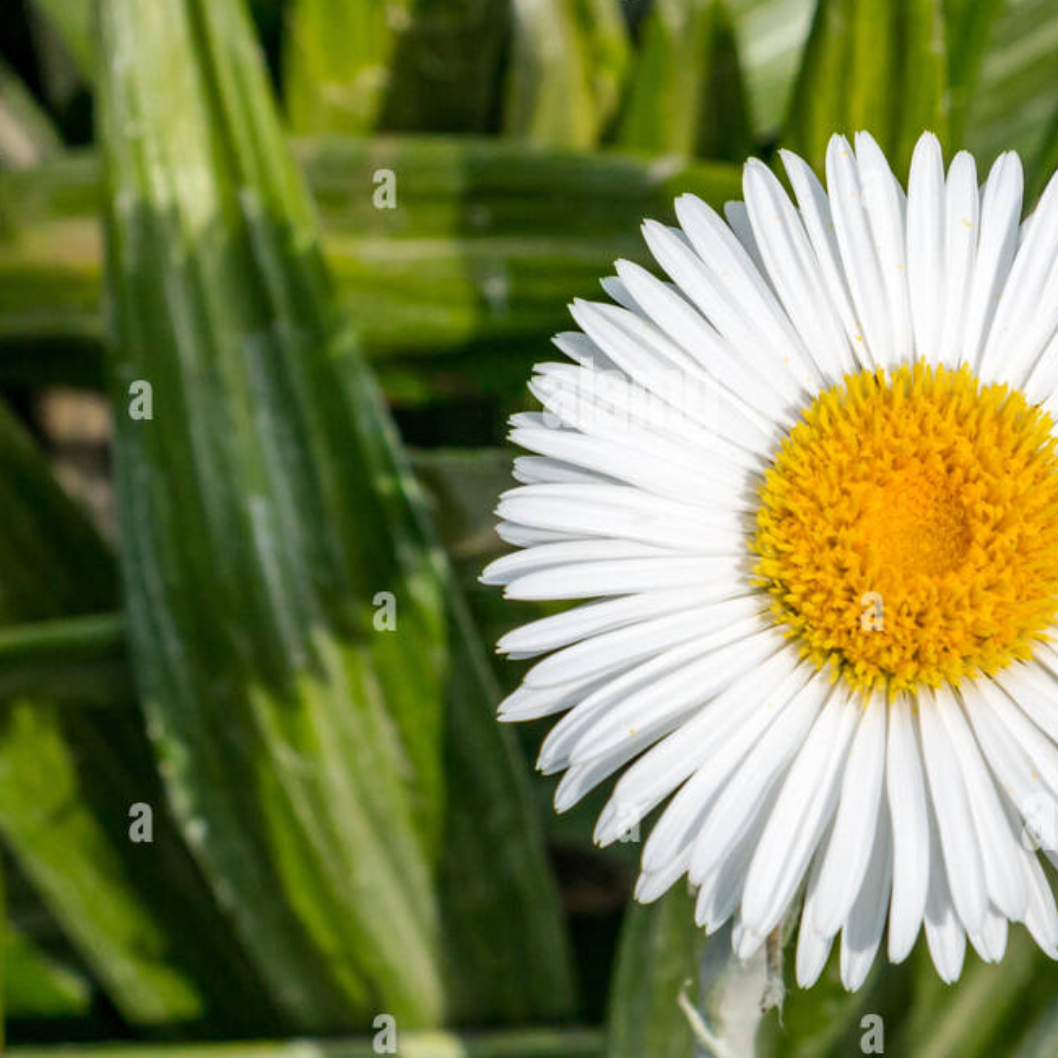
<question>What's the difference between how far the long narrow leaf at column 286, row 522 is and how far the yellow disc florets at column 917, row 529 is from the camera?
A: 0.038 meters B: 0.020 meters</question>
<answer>A: 0.038 meters</answer>
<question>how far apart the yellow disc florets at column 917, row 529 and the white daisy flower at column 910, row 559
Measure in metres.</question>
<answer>0.002 meters</answer>
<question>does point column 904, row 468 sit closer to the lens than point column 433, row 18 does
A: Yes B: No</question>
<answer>A: Yes</answer>
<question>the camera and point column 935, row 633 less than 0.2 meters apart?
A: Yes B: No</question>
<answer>A: Yes</answer>
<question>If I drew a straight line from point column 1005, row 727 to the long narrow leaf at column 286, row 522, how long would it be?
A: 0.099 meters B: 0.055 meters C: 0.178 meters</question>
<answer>B: 0.055 meters</answer>
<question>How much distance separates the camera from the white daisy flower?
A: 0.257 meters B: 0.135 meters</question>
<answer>B: 0.135 meters</answer>
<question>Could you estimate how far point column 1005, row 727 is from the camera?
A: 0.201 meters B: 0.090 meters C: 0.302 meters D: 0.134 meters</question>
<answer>D: 0.134 meters</answer>
